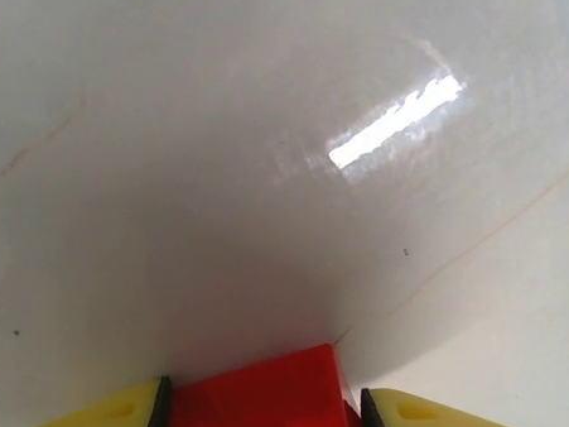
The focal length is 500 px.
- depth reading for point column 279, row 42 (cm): 7
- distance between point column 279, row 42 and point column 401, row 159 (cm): 3
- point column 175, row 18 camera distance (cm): 7
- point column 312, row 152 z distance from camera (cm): 8
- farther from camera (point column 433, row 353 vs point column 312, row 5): point column 433, row 353
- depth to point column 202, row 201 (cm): 8
